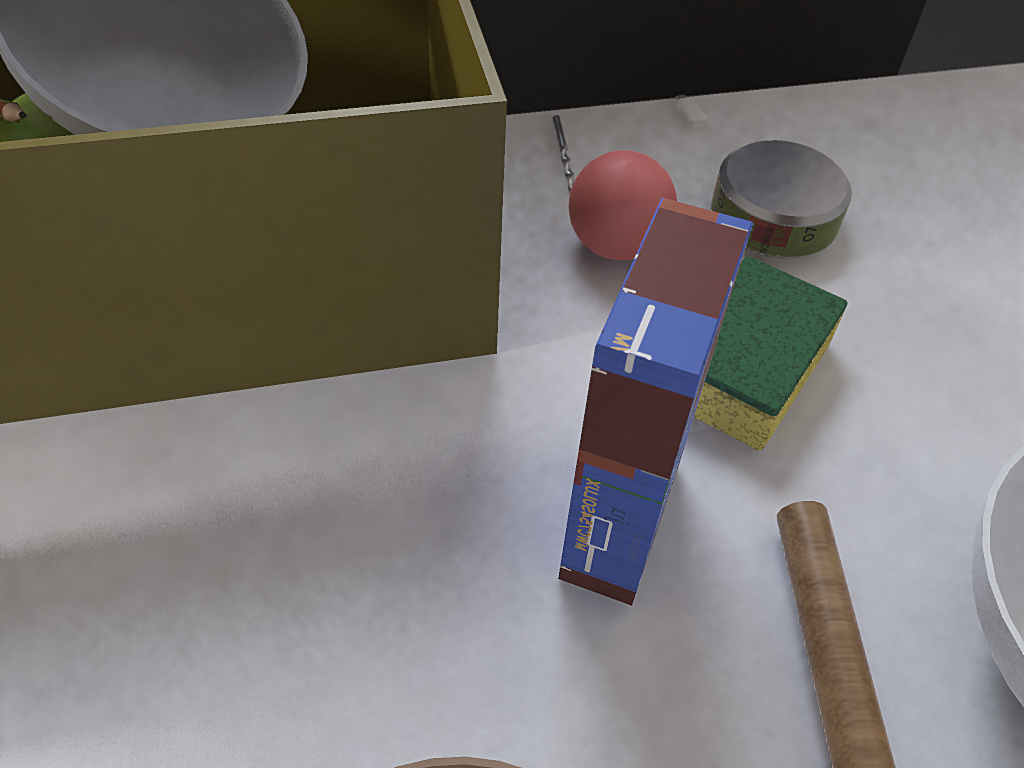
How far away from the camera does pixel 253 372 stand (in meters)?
0.52

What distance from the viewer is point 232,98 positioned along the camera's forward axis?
0.50m

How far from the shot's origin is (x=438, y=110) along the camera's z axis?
41.8cm

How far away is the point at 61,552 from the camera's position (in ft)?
1.51

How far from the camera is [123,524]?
47.2cm

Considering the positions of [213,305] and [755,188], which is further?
[755,188]

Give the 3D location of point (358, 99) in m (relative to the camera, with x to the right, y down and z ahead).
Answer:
(-0.101, -0.187, 0.627)

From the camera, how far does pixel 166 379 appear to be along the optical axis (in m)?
0.51

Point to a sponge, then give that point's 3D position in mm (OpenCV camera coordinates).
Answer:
[765, 351], at (136, -17, 511)

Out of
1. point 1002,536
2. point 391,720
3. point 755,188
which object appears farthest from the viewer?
point 755,188

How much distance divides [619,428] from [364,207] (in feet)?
0.57

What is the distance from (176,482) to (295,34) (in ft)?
0.78

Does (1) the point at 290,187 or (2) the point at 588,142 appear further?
(2) the point at 588,142

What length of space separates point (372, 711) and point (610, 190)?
0.32 meters

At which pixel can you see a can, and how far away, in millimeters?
(783, 197), 598 millimeters

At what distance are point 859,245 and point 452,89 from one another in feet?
0.94

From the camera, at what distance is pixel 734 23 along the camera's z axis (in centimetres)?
92.9

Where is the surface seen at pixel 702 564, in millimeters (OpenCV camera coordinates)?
(94, 89, 470)

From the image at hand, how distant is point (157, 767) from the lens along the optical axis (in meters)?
0.40
